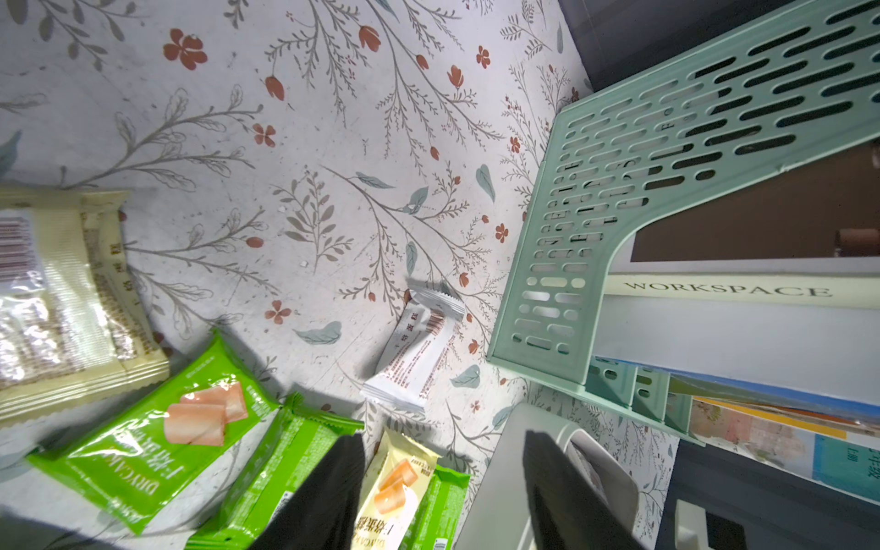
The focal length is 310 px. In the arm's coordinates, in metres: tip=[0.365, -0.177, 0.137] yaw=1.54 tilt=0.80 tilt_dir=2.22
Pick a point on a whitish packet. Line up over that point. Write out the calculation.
Whitish packet: at (398, 474)
Spot straight below the gripper: (315, 363)
Offset right in the image ≈ 0.048 m
Offset up in the image ≈ -0.075 m
Image right, in the arm's axes = (cos(yaw), sin(yaw)) = (cos(1.54), sin(1.54)) = (0.031, 1.000)
Image up, in the arm's axes = (-sin(yaw), cos(yaw)) = (-1.000, 0.031)
Move = offset right * image right + offset up * image up = 0.048 * (0.031, 1.000) + (-0.075) * (-1.000, 0.031) = (0.076, 0.046) m
Target = tip + move = (0.365, -0.177) + (0.076, 0.046) = (0.441, -0.131) m
Length of the move = sqrt(0.076^2 + 0.046^2) = 0.089 m
Lined up before moving (within 0.02 m)? 0.089 >= 0.02, so no
